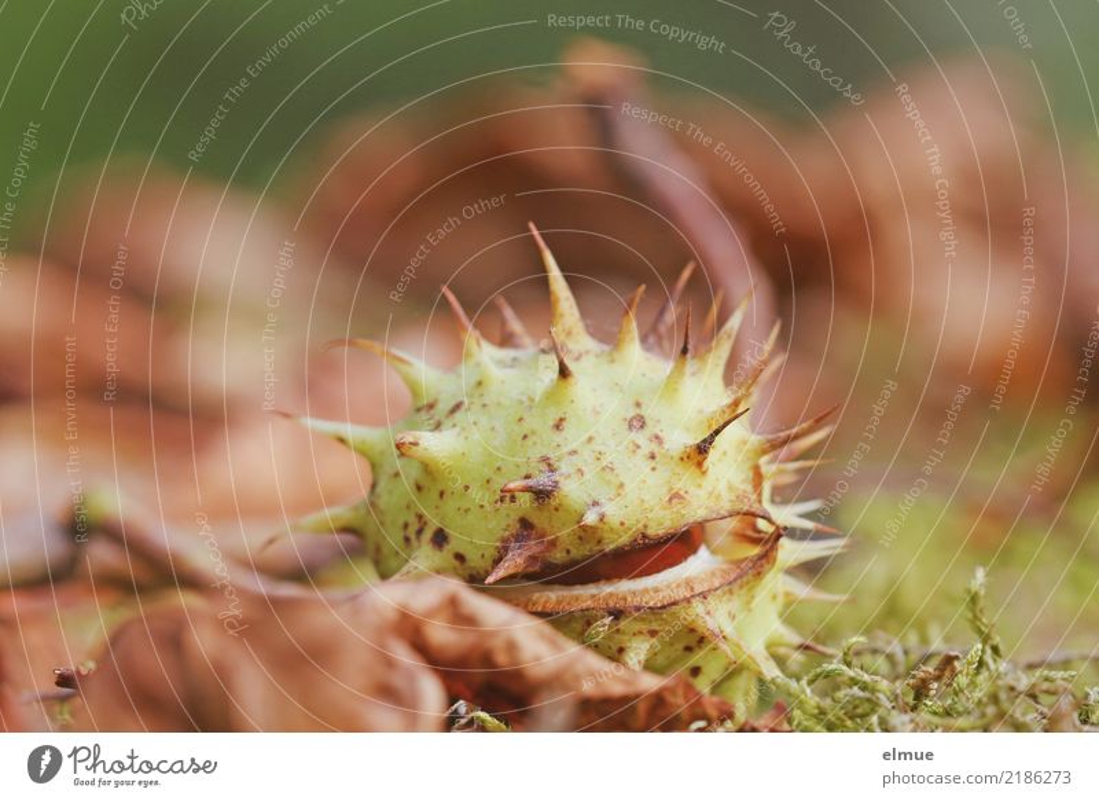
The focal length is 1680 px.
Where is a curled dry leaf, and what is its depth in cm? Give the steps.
Location: (367, 665)
Edges: (98, 660), (724, 704)
Size in pixels = √((724 - 98)² + (704 - 660)²) = 628 px
Physical size ≈ 6.6 cm
Depth = focal length × physical size / size in pixels = 1680 × 6.6 / 628 = 17.7 cm
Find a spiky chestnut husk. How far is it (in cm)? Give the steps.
Location: (591, 487)
Edges: (307, 421), (797, 557)
Size in pixels = √((797 - 307)² + (557 - 421)²) = 509 px
Physical size ≈ 5.1 cm
Depth = focal length × physical size / size in pixels = 1680 × 5.1 / 509 = 16.8 cm
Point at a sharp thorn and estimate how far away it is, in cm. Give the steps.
Location: (561, 297)
Edges: (533, 223), (579, 345)
Size in pixels = √((579 - 533)² + (345 - 223)²) = 130 px
Physical size ≈ 1.4 cm
Depth = focal length × physical size / size in pixels = 1680 × 1.4 / 130 = 18.1 cm
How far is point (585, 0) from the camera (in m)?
0.226
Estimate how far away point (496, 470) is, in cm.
16.6
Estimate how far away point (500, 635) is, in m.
0.170
